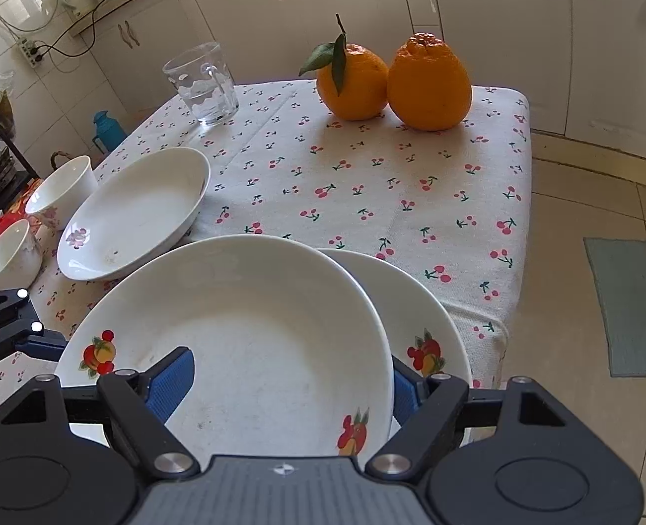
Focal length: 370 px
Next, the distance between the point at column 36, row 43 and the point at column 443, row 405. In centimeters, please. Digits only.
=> 201.9
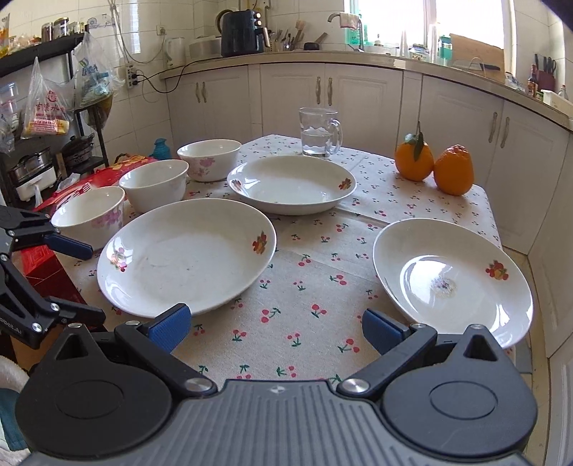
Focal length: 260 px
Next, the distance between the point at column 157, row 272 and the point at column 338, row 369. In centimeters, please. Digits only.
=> 19.3
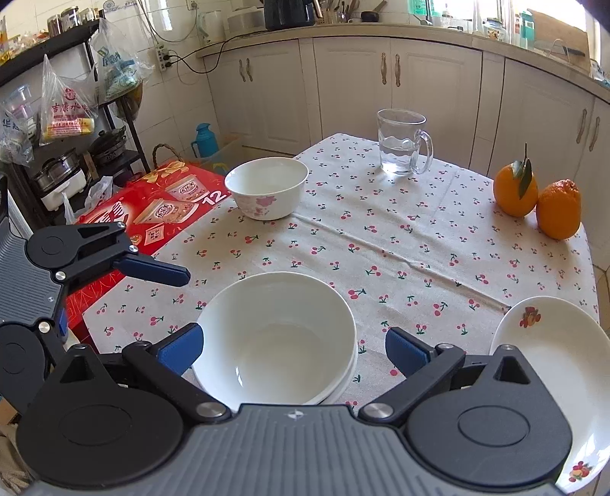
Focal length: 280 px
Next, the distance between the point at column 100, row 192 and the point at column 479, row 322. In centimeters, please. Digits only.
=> 111.3
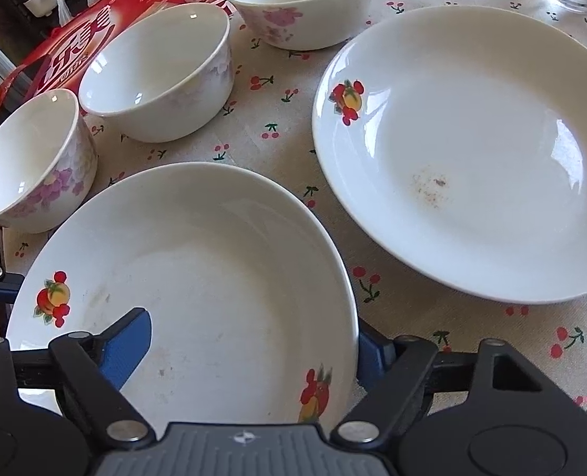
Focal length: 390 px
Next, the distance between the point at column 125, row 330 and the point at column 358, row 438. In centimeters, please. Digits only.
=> 8.0
